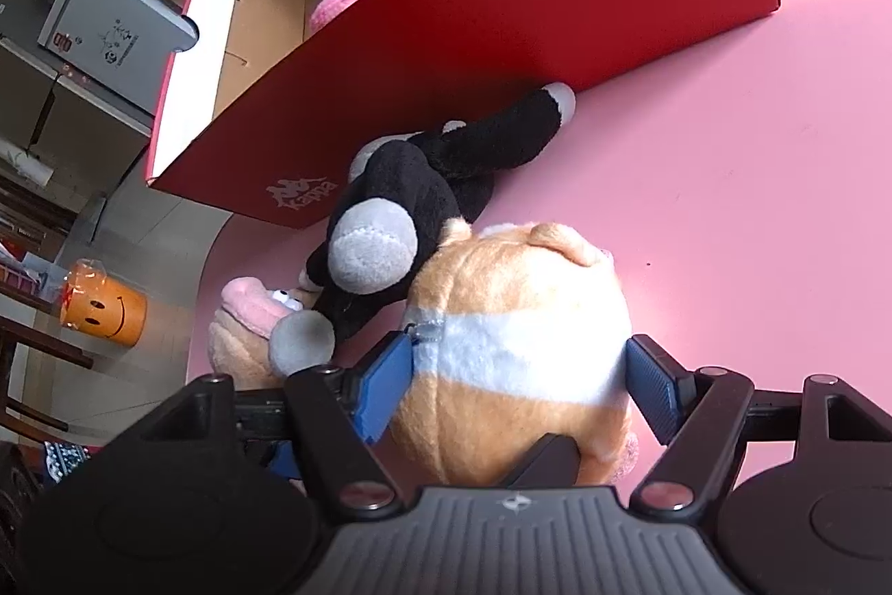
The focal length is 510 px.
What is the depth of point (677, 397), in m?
0.100
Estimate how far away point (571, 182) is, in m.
0.224
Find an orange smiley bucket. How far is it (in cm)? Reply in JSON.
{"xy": [103, 309], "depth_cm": 97.7}
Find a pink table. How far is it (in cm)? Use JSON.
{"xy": [819, 196], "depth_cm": 16.4}
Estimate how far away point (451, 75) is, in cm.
20.7
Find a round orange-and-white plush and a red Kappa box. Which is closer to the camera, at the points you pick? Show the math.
Round orange-and-white plush: at (522, 354), depth ≈ 12.3 cm
Red Kappa box: at (546, 23), depth ≈ 18.7 cm
Comparison: 12.3 < 18.7
Answer: round orange-and-white plush
